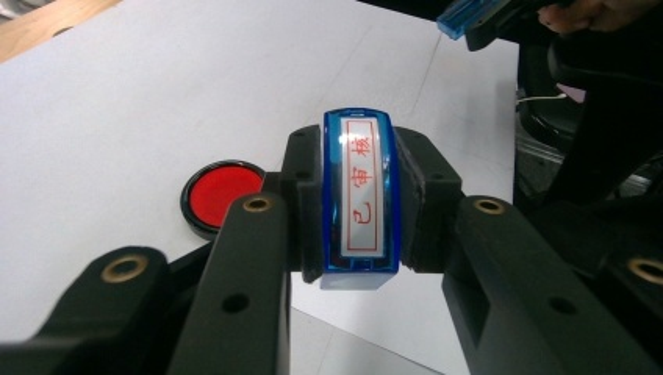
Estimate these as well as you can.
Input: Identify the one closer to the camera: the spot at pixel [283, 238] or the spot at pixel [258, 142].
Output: spot at pixel [283, 238]
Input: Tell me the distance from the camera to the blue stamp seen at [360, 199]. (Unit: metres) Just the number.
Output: 0.088
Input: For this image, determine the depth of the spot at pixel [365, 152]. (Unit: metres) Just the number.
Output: 0.089
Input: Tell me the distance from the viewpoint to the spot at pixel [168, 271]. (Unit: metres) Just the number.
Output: 0.064
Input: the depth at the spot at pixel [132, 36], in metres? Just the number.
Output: 0.386
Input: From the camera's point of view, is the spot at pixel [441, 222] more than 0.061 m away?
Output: yep
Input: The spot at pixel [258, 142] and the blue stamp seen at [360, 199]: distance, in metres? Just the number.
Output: 0.232
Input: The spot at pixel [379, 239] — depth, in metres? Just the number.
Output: 0.089
